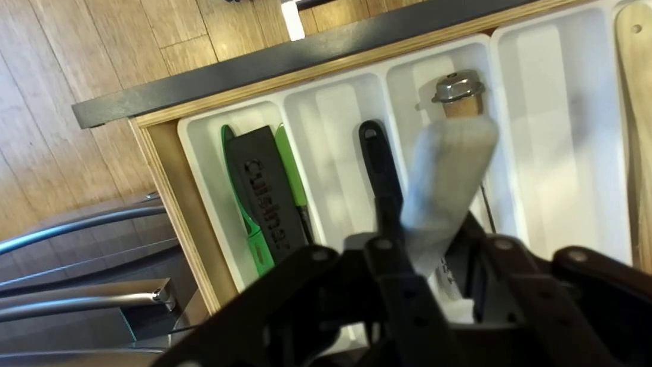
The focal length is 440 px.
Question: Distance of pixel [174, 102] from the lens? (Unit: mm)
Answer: 323 mm

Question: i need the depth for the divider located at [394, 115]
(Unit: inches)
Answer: 16.6 in

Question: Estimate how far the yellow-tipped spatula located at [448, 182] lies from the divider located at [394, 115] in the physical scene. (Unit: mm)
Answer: 301 mm

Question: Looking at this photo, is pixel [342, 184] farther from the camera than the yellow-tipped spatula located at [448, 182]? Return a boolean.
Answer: true

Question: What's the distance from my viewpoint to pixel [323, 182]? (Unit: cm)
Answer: 44.6 cm

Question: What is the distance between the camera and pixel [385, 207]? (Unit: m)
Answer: 0.155 m

